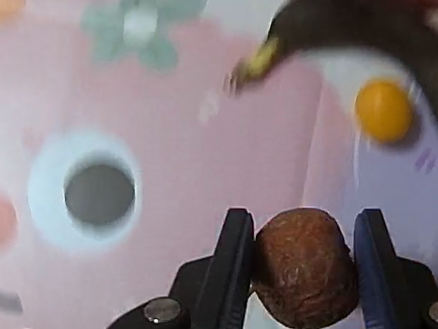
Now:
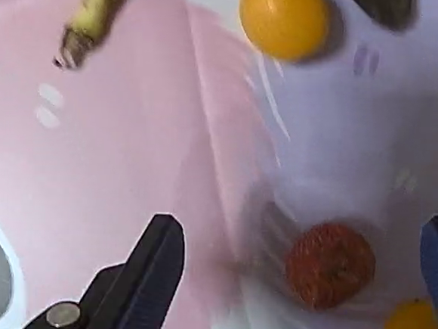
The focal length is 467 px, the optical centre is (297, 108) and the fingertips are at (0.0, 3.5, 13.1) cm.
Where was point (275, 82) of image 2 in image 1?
[362, 154]
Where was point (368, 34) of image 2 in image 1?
[434, 143]
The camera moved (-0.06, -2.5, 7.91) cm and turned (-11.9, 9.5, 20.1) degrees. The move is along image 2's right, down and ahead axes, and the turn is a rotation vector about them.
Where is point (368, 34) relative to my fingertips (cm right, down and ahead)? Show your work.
In image 1: (434, 143)
Lens distortion: too large to triangulate
Estimated depth ≈ 19.6 cm
Right of the camera = (x - centre x) × depth / focal length = (368 - 297) × 19.6 / 467 = 3.0 cm
Down from the camera = (y - centre y) × depth / focal length = (34 - 108) × 19.6 / 467 = -3.1 cm
From the fingertips = (right, down, depth) - fingertips = (3.0, -3.1, 19.6) - (0.0, 3.5, 13.1) = (3.0, -6.6, 6.5) cm
Between the fingers? no
